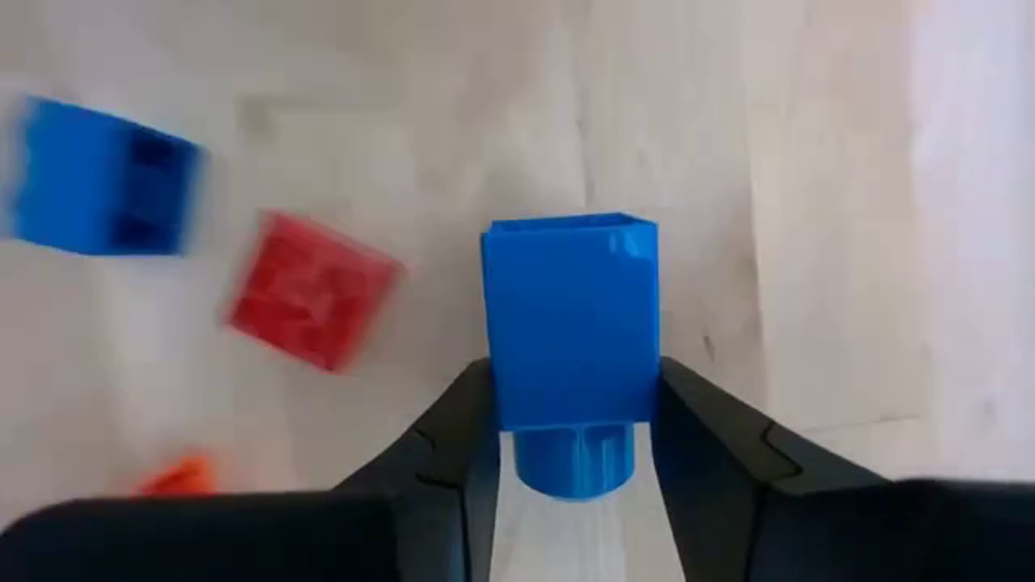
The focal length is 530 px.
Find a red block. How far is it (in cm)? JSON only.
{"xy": [321, 280], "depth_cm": 12.8}
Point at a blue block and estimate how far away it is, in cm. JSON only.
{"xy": [102, 199], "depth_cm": 11.6}
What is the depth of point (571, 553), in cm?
15.6
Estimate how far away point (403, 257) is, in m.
0.148
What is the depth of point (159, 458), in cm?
15.0
